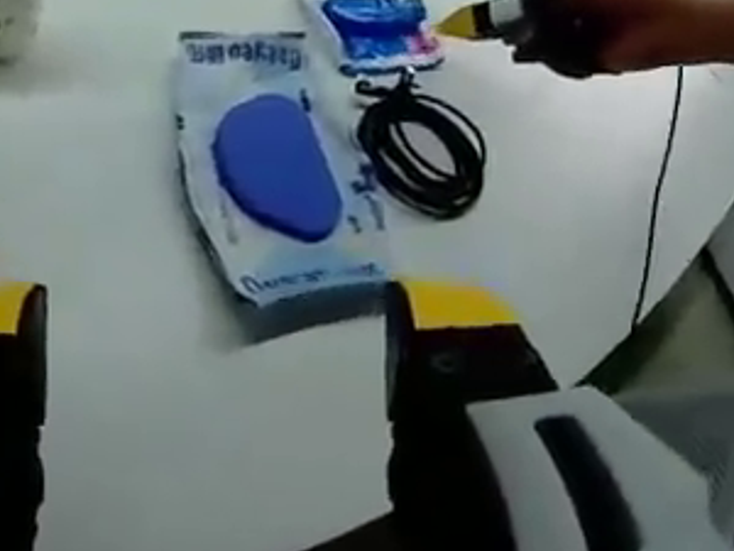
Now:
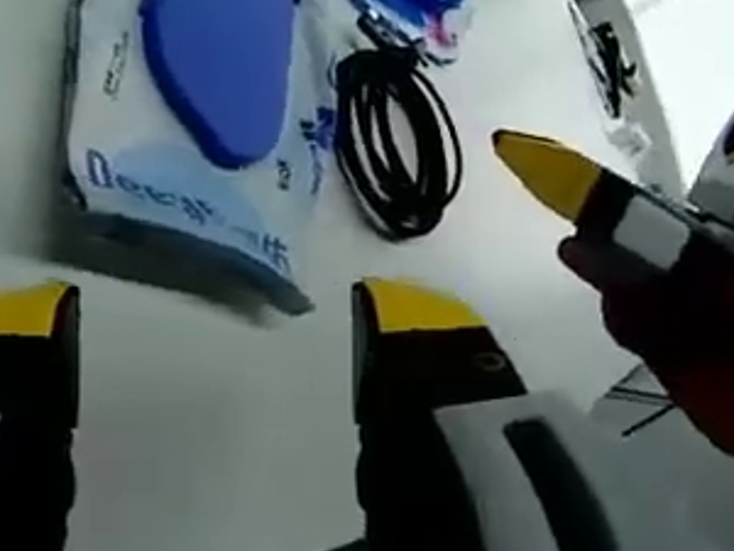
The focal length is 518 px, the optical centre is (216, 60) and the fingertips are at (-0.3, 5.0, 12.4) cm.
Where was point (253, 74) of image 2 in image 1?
[305, 176]
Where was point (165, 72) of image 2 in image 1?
[255, 210]
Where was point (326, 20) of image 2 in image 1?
[334, 103]
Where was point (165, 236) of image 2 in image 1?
[305, 298]
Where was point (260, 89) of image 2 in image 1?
[314, 182]
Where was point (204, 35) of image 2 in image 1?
[264, 172]
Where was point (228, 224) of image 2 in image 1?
[333, 273]
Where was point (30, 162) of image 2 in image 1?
[211, 301]
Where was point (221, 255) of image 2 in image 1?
[338, 291]
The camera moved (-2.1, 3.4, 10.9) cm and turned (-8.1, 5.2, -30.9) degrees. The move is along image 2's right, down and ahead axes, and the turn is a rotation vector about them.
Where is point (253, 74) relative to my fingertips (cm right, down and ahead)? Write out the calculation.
Match in image 1: (305, 176)
Lens distortion: small
Corrected for the turn = (305, 176) rotated by (8.1, -5.2, 30.9) degrees = (207, 120)
Shift in x = 207 - 253 = -46 px
Pixels from centre = 207 - 216 = -9 px
Depth = (focal length · move right - pixels from centre · move ahead) / shift = (518 · (-2.1) - (-9) · 10.9) / (-46) = (-1087.8 - (-98.1)) / (-46) = -989.7 / (-46) = 21.5 cm
Right of the camera = (x - centre x) · depth / focal length = (253 - 216) · 21.5 / 518 = 1.5 cm
Down from the camera = (y - centre y) · depth / focal length = (74 - 60) · 21.5 / 518 = 0.6 cm
Offset = (right, down, depth) - fingertips = (1.5, 0.6, 21.5) - (-0.3, 5.0, 12.4) = (1.8, -4.4, 9.1) cm
Between the fingers? no
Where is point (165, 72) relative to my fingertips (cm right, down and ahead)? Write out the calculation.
Match in image 1: (255, 210)
Lens distortion: too large to triangulate
Estimated depth ≈ 18.5 cm
Right of the camera = (x - centre x) · depth / focal length = (165 - 216) · 18.5 / 518 = -1.8 cm
Down from the camera = (y - centre y) · depth / focal length = (72 - 60) · 18.5 / 518 = 0.4 cm
Offset = (right, down, depth) - fingertips = (-1.8, 0.4, 18.5) - (-0.3, 5.0, 12.4) = (-1.5, -4.6, 6.1) cm
Between the fingers? no
